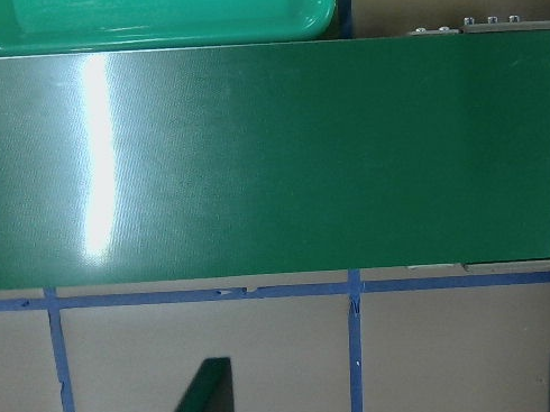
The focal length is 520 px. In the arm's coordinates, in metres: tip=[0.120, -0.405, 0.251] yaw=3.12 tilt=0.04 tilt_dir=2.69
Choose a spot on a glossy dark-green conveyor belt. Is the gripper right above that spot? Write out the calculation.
Glossy dark-green conveyor belt: at (161, 165)
Where the gripper would land: (356, 229)
Gap right in the image ≈ -0.124 m
Gap up in the image ≈ 0.045 m
Image right, in the arm's axes = (cos(yaw), sin(yaw)) = (cos(3.12), sin(3.12)) = (-1.000, 0.022)
Image up, in the arm's axes = (-sin(yaw), cos(yaw)) = (-0.022, -1.000)
Move = gap right × image right + gap up × image up = -0.124 × (-1.000, 0.022) + 0.045 × (-0.022, -1.000) = (0.123, -0.048) m
New position = tip + move = (0.120, -0.405) + (0.123, -0.048) = (0.243, -0.453) m
Distance to move = √(0.123² + (-0.048)²) = 0.132 m
Lined up (within 0.02 m)? 0.132 ≥ 0.02, so no
